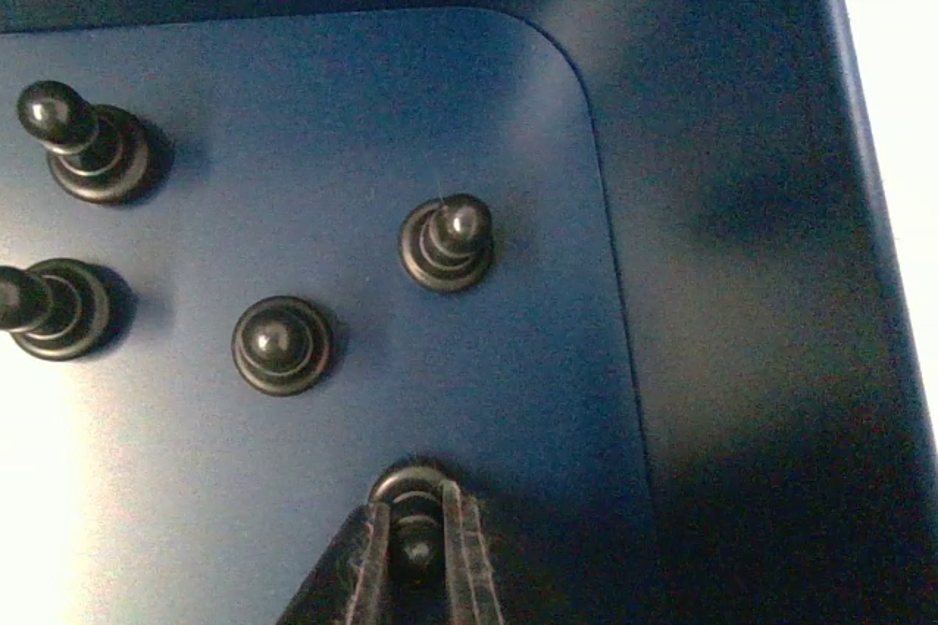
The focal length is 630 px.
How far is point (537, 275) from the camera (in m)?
0.108
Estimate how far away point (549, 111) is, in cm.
11.1
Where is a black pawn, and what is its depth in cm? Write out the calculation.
Pixel: (94, 138)
Opposite edges: (18, 117), (156, 178)
Size in pixels = sqrt((156 - 18)^2 + (178 - 117)^2) = 151 px
Physical size ≈ 2.3 cm
Distance from the camera = focal length * physical size / size in pixels = 630 * 2.3 / 151 = 9.6 cm
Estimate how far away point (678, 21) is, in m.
0.079
